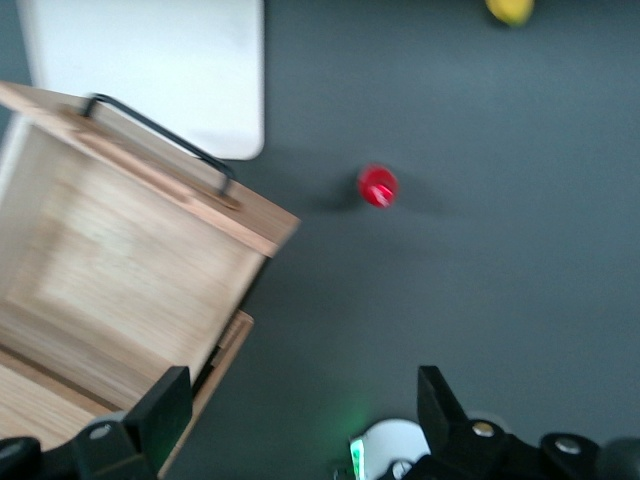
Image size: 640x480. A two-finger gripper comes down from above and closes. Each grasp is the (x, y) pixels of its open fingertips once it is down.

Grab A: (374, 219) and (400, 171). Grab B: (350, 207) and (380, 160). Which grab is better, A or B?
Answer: A

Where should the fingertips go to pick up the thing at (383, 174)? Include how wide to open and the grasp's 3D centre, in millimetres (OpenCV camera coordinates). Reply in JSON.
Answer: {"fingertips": [[368, 214], [387, 167]], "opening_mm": 64, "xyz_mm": [68, -63, 492]}

